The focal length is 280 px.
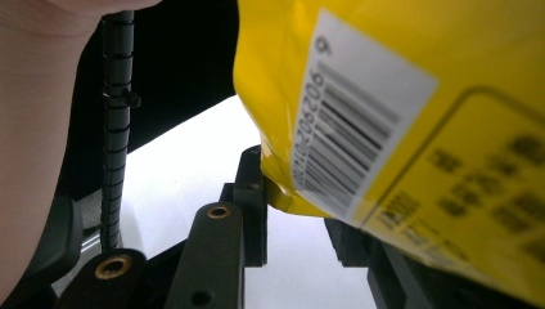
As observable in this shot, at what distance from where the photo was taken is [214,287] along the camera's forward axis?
0.05 m

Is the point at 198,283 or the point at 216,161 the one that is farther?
the point at 216,161

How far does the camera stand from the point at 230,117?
13.99 inches

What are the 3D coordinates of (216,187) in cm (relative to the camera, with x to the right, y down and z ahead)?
(-5.7, 3.4, 28.6)

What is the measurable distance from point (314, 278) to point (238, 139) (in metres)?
0.17

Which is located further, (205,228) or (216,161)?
(216,161)

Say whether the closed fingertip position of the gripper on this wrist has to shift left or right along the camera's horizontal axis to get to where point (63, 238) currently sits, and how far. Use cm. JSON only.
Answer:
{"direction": "left", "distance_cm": 17.7}

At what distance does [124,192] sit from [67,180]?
1.01 meters

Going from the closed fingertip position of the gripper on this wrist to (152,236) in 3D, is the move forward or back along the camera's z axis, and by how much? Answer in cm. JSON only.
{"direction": "forward", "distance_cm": 15.5}

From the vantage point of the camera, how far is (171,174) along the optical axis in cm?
31.5

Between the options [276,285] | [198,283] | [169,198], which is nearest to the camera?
[198,283]

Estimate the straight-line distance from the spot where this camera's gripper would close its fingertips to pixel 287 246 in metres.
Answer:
0.13

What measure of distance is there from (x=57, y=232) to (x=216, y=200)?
132 mm

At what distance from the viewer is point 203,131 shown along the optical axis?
34.9 centimetres

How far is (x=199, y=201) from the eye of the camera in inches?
11.01

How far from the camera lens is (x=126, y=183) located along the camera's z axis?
0.32 meters

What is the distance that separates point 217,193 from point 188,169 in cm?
5.6

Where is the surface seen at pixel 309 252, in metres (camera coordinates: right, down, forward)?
(0.029, 0.077, 0.219)

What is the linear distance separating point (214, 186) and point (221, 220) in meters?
0.22

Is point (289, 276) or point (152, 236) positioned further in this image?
point (152, 236)

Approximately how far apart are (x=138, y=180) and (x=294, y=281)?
0.710ft

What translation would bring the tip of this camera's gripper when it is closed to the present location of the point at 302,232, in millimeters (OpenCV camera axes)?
(17, 58, 120)

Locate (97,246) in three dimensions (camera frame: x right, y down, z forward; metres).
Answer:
(-0.688, 0.363, 1.091)

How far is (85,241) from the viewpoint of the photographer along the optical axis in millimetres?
1125

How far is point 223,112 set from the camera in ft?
1.20

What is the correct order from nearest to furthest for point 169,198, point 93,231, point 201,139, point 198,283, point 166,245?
point 198,283, point 166,245, point 169,198, point 201,139, point 93,231

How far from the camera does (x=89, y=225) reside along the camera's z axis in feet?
3.85
